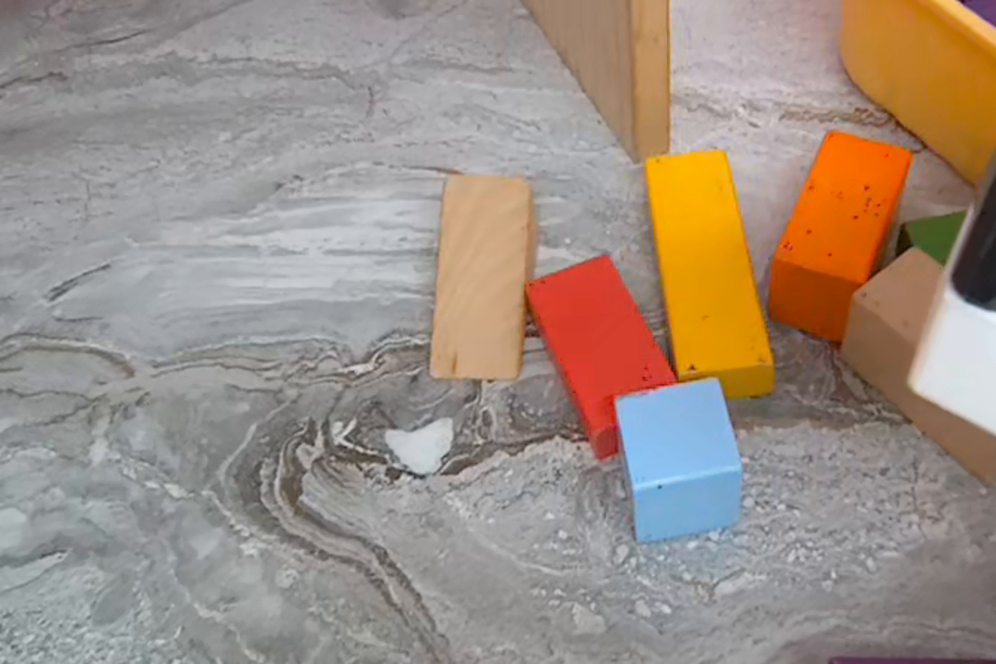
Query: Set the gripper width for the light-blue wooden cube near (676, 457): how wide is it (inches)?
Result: 1.2 inches.
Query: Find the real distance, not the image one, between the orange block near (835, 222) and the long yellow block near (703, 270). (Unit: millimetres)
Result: 44 millimetres.
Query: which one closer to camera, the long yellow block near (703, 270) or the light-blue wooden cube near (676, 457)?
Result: The light-blue wooden cube.
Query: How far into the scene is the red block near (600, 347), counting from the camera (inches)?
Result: 12.1 inches.
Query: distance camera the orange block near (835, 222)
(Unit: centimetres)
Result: 31.2 centimetres.
